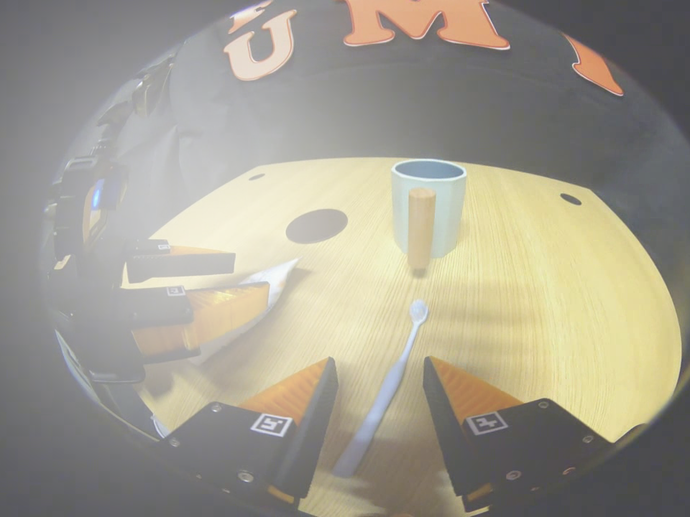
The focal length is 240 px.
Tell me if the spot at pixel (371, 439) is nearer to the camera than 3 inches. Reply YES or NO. NO.
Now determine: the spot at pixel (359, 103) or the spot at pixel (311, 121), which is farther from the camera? The spot at pixel (311, 121).
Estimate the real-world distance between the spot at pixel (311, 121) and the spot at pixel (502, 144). 20.0 inches.
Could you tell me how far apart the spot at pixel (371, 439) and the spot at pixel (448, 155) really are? 25.1 inches.
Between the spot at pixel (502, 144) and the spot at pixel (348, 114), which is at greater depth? The spot at pixel (348, 114).
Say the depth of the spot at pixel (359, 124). 20.4 inches.
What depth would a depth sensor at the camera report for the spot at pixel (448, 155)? 19.5 inches.
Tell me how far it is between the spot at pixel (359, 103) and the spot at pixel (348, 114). 1.8 inches.
